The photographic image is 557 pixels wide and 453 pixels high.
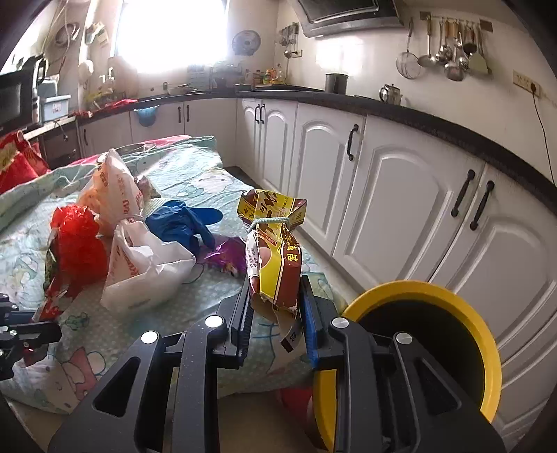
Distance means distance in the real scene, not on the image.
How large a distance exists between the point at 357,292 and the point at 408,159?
1.877 ft

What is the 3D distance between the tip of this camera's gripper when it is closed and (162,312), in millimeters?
99

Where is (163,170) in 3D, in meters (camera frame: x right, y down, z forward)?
(-0.232, -0.121, 0.385)

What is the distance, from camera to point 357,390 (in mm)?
46

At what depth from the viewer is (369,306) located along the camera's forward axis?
229 mm

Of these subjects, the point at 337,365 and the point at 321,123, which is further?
the point at 321,123

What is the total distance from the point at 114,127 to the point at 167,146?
114.6cm

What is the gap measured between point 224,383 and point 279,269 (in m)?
0.101

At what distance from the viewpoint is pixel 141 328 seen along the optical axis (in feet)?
0.422

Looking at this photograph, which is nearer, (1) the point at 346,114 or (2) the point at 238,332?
(2) the point at 238,332

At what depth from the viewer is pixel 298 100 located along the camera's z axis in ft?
2.708

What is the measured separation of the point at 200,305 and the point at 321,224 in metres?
0.817

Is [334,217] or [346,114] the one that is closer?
[346,114]

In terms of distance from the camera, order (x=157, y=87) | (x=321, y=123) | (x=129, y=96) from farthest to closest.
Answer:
1. (x=157, y=87)
2. (x=129, y=96)
3. (x=321, y=123)

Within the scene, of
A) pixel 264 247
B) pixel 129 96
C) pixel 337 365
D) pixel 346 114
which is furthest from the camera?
pixel 129 96

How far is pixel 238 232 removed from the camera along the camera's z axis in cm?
24.3

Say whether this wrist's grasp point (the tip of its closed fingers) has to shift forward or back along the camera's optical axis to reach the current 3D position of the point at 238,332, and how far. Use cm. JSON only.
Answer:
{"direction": "back", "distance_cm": 5.3}

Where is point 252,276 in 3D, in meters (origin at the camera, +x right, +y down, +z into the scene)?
(-0.012, 0.023, 0.101)

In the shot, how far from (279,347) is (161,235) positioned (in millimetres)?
146

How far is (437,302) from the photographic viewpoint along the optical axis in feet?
0.766

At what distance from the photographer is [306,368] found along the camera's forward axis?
0.164 meters

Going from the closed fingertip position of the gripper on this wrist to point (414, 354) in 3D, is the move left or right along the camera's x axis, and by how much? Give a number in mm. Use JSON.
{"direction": "right", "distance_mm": 49}

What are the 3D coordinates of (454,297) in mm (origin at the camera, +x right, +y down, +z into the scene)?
(267, 102, 225)

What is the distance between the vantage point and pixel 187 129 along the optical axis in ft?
4.524

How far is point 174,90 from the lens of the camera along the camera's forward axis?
4.819 ft

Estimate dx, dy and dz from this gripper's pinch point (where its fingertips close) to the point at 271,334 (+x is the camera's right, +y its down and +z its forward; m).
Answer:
(-0.005, 0.043, 0.018)

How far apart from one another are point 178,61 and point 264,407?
92.14 inches
